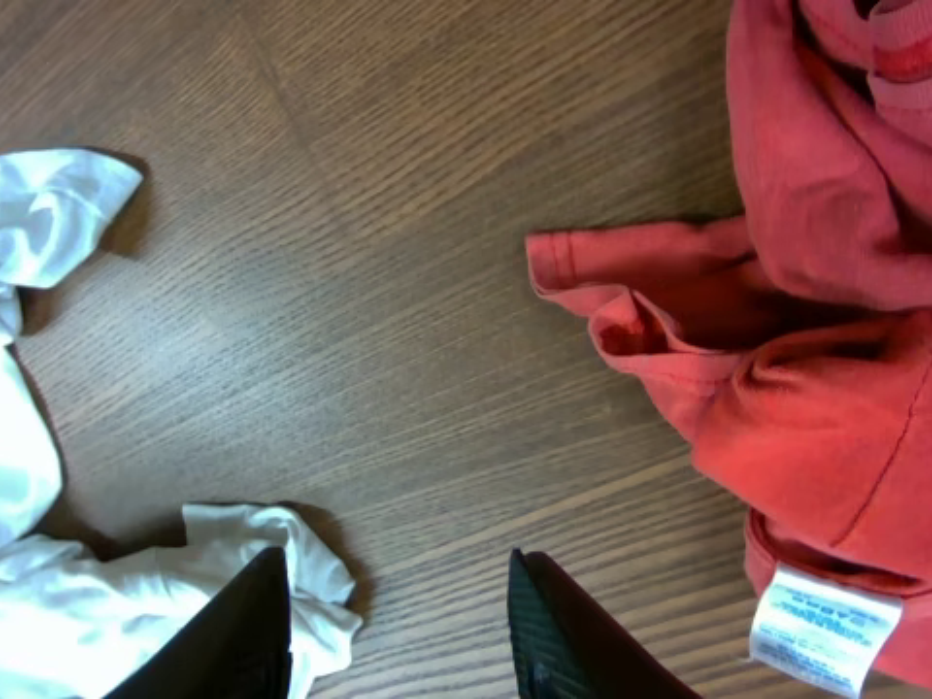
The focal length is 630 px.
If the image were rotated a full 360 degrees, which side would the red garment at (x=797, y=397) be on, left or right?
right
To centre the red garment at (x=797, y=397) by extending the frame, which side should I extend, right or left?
right
